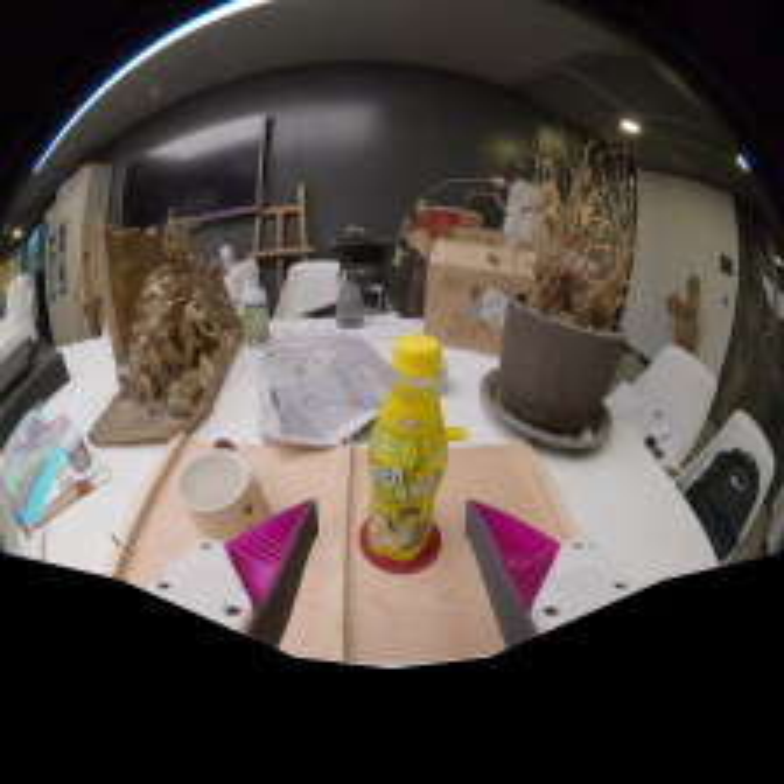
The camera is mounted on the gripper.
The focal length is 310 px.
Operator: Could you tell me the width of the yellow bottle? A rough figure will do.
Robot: 56 mm.
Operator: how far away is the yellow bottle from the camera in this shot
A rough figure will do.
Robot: 208 mm.
